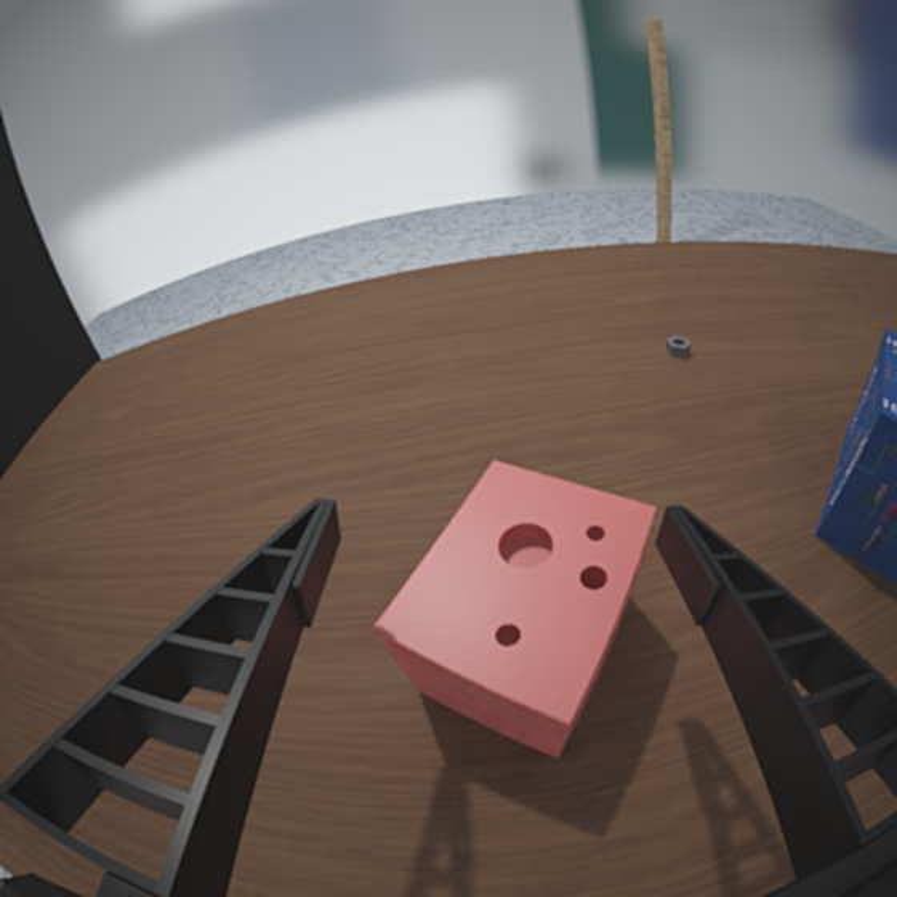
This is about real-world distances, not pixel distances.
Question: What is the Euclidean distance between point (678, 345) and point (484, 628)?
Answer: 28 centimeters

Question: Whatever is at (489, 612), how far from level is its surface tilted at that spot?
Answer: 0 deg

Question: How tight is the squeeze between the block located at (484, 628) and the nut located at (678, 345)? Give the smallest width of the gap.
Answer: 20 centimeters

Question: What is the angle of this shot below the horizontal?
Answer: 41 deg

